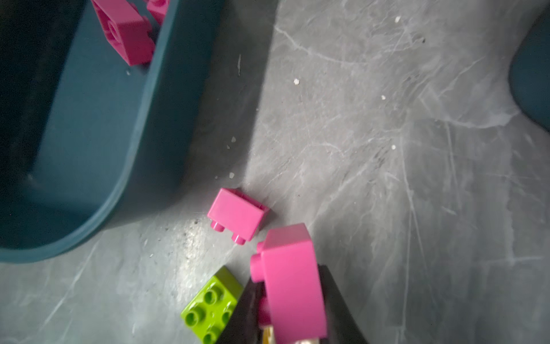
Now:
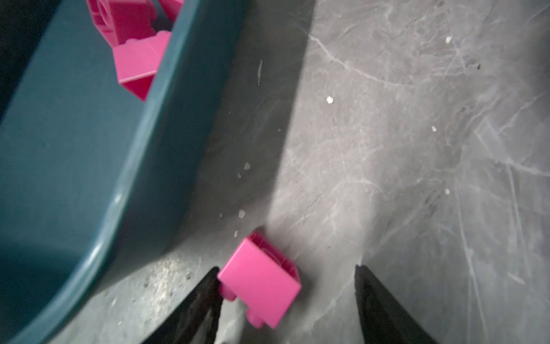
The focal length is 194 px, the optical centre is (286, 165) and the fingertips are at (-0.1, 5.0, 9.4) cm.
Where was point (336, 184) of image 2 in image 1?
[303, 148]
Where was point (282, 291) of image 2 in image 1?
[252, 217]
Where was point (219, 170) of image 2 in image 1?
[213, 144]
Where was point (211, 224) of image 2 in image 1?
[209, 184]
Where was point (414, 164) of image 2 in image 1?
[366, 127]
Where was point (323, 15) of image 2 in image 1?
[289, 11]
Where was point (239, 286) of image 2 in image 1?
[223, 219]
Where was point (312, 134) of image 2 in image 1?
[283, 110]
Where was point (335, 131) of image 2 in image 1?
[301, 106]
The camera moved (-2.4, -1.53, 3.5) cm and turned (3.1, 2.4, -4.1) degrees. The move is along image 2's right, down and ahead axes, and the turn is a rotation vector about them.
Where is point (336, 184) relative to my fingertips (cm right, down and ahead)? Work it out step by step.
In image 1: (303, 148)
Lens distortion: small
Corrected for the turn = (303, 148) rotated by (-3.1, -2.4, 4.1) degrees = (296, 160)
Shift in x = 296 - 336 = -40 px
Pixels from centre = 296 - 286 = 10 px
Depth = (focal length * move right - pixels from centre * move ahead) / shift = (194 * (-2.4) - 10 * 3.5) / (-40) = (-465.6 - 35) / (-40) = -500.6 / (-40) = 12.5 cm
Right of the camera = (x - centre x) * depth / focal length = (336 - 286) * 12.5 / 194 = 3.2 cm
Down from the camera = (y - centre y) * depth / focal length = (184 - 165) * 12.5 / 194 = 1.2 cm
Offset = (right, down, depth) - fingertips = (3.2, 1.2, 12.5) - (-0.1, 5.0, 9.4) = (3.3, -3.8, 3.1) cm
If I closed now, would that point be between the fingertips? no
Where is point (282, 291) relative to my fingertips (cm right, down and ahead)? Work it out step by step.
In image 1: (252, 217)
Lens distortion: small
Corrected for the turn = (252, 217) rotated by (-3.1, -2.4, 4.1) degrees = (239, 226)
Shift in y = 226 - 291 = -65 px
Pixels from centre = 226 - 165 = 61 px
Depth = (focal length * move down - pixels from centre * move ahead) / shift = (194 * (-1.53) - 61 * 3.5) / (-65) = (-296.82 - 213.5) / (-65) = -510.32 / (-65) = 7.9 cm
Right of the camera: about -0.2 cm
Down from the camera: about 4.8 cm
Offset = (right, down, depth) - fingertips = (-0.2, 4.8, 7.9) - (-0.1, 5.0, 9.4) = (-0.1, -0.2, -1.5) cm
If I closed now, would that point be between the fingertips? yes
